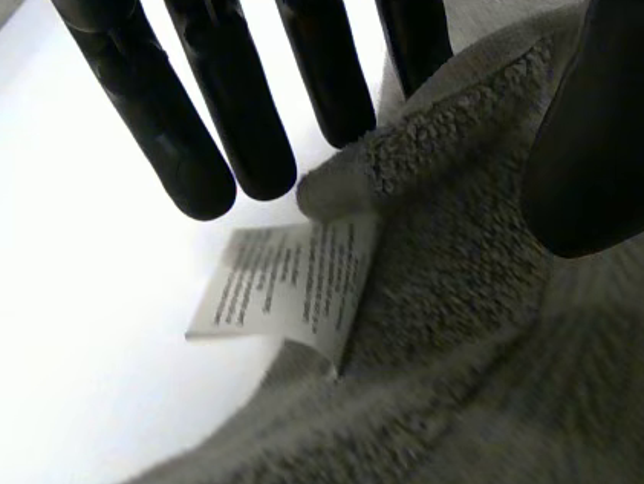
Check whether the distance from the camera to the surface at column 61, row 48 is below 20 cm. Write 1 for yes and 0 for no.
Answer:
0
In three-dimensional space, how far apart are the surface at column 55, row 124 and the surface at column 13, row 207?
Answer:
6.3 cm
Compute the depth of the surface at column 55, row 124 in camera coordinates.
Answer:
38.2 cm
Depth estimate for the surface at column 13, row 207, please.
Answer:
34.8 cm
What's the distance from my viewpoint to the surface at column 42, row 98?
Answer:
42.4 cm
